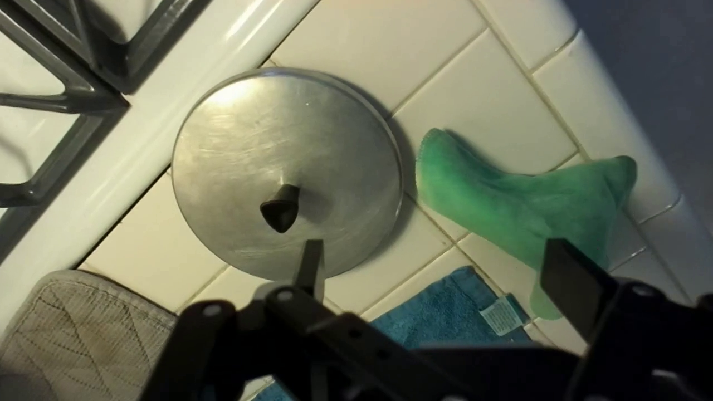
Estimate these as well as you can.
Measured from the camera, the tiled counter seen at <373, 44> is 0.258 m away.
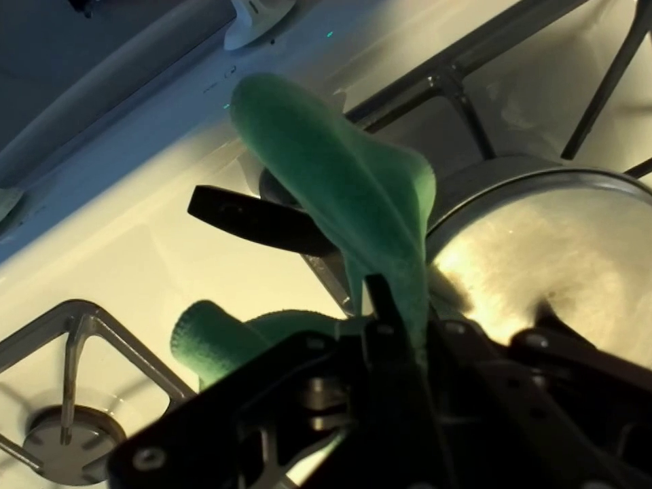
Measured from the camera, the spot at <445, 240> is 0.240 m away.
